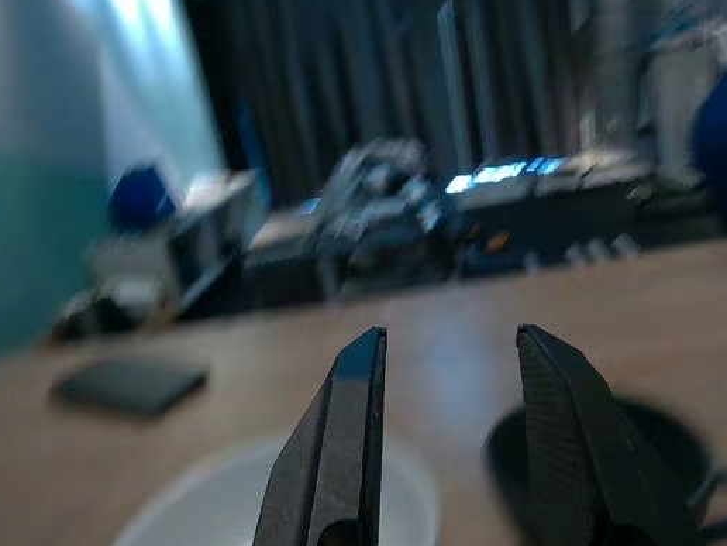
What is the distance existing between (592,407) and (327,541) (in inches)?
1.54

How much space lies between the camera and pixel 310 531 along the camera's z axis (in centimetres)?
6.5

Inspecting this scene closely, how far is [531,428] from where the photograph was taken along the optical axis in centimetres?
9.4

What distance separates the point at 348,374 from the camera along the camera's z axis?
0.282 ft

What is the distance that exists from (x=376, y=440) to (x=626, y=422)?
3.3cm

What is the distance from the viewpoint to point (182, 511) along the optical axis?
31.4 cm

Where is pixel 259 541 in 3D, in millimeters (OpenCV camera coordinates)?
(-12, 31, 69)

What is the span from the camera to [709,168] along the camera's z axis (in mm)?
877

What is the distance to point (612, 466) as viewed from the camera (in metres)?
0.069

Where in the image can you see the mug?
[679,456]

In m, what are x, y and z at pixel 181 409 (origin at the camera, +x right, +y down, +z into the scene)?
(-0.160, 0.120, 0.517)

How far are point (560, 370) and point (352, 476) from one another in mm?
36

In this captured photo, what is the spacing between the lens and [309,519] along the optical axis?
6.6cm

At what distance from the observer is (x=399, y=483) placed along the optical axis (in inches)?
11.44
